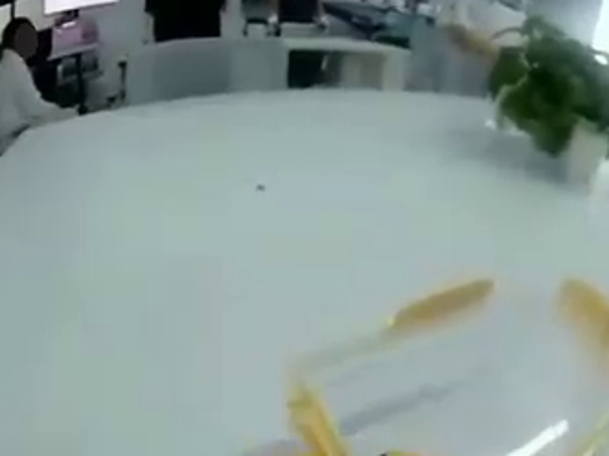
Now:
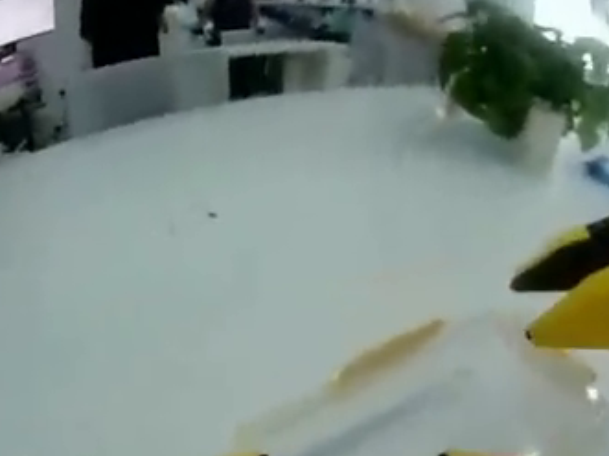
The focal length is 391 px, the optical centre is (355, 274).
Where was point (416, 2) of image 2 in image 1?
[476, 15]
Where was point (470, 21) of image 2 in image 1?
[525, 37]
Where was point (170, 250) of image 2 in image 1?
[218, 214]
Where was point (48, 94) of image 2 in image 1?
[106, 64]
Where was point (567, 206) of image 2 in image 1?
[601, 225]
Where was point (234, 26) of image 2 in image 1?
[297, 19]
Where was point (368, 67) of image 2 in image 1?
[426, 73]
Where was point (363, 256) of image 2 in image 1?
[401, 242]
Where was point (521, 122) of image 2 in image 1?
[565, 140]
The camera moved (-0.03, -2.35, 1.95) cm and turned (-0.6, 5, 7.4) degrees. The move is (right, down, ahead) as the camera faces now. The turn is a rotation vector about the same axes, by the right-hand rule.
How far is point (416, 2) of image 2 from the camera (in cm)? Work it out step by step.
In image 1: (476, 15)
Lens distortion: too large to triangulate
Estimated depth ~ 115.5 cm
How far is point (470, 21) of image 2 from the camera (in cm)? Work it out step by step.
In image 1: (525, 37)
Lens distortion: too large to triangulate
Estimated depth ~ 57.9 cm
